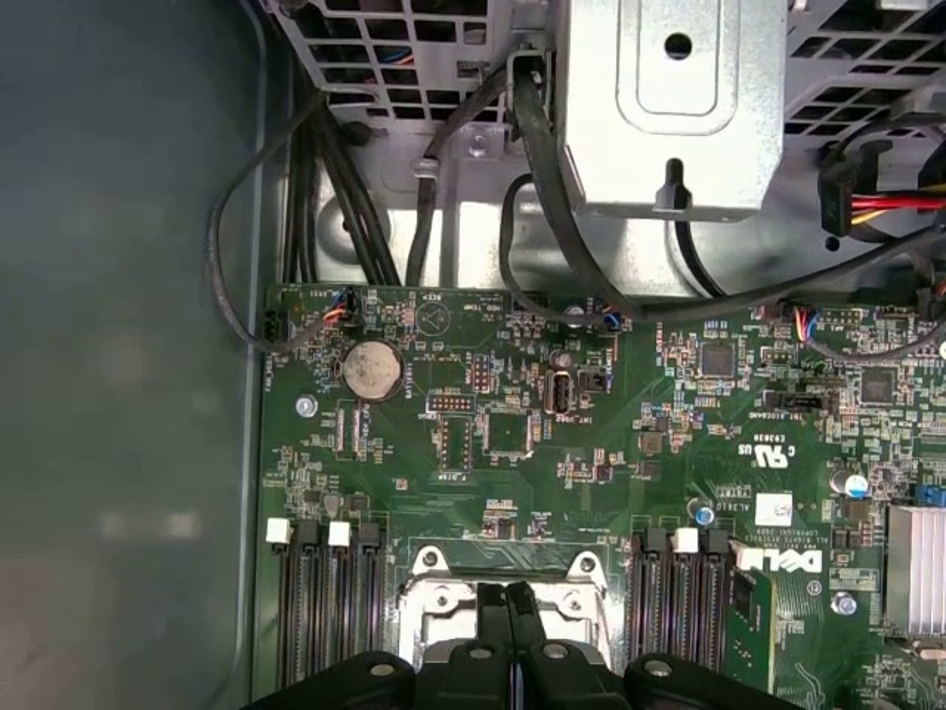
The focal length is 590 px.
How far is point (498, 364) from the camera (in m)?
0.21
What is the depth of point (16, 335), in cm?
9.9
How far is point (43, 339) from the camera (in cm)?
10.5
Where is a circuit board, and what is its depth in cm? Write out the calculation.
Location: (491, 432)
Edge pixels: (260, 490), (909, 504)
Span in pixels = √((909 - 260)² + (504 - 490)²) = 649 px
Real span ≈ 23.3 cm
Depth = focal length × real span / span in pixels = 590 × 23.3 / 649 = 21.2 cm
